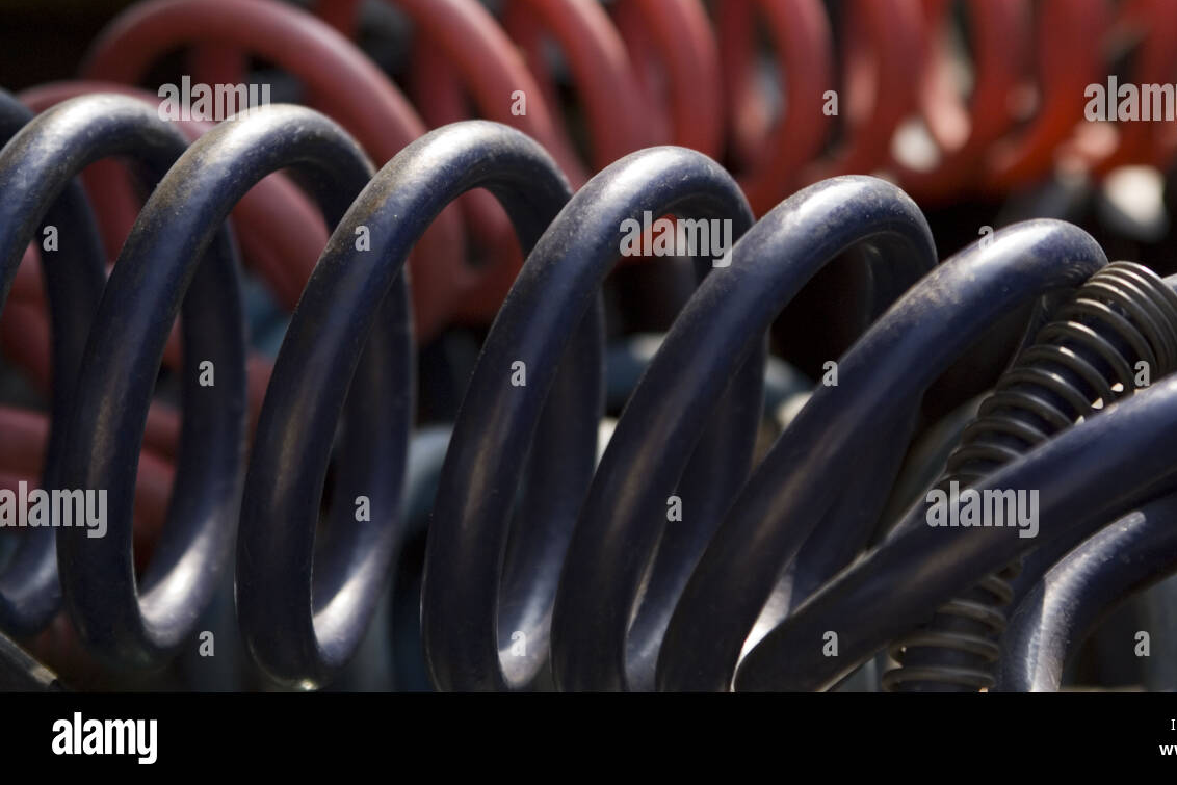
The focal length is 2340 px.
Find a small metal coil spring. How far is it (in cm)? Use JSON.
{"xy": [1032, 412], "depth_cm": 38.8}
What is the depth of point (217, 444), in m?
0.480
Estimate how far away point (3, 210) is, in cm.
40.8
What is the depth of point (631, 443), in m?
0.395
